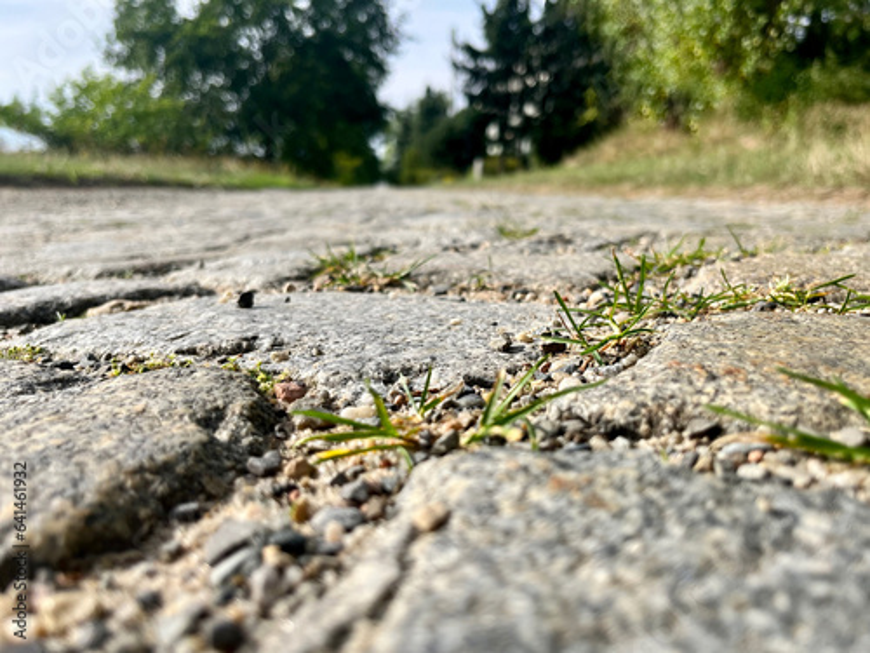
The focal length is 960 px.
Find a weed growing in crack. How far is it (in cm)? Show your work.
Position in the image: (418, 417)
Edges: (296, 444), (595, 385)
Apparent span = sqrt((595 - 296)^2 + (444 - 385)^2) = 305 px
Real span ≈ 8.2 cm
Depth = focal length * real span / apparent span = 960 * 8.2 / 305 = 25.8 cm
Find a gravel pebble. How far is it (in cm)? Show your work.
Position in the image: (228, 538)
Edges: (206, 556), (254, 523)
Apparent span = sqrt((254 - 206)^2 + (556 - 523)^2) = 58 px
Real span ≈ 1.3 cm
Depth = focal length * real span / apparent span = 960 * 1.3 / 58 = 21.5 cm
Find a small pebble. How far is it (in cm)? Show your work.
Position in the image: (338, 516)
Edges: (312, 519), (364, 516)
Apparent span = sqrt((364 - 312)^2 + (519 - 516)^2) = 52 px
Real span ≈ 1.2 cm
Depth = focal length * real span / apparent span = 960 * 1.2 / 52 = 22.2 cm
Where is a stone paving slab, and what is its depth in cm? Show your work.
Position in the image: (312, 335)
Edges: (14, 340), (547, 319)
Apparent span = sqrt((547 - 14)^2 + (340 - 319)^2) = 533 px
Real span ≈ 19.9 cm
Depth = focal length * real span / apparent span = 960 * 19.9 / 533 = 35.8 cm
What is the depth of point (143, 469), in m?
0.24
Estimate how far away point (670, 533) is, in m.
0.20
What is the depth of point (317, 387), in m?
0.31
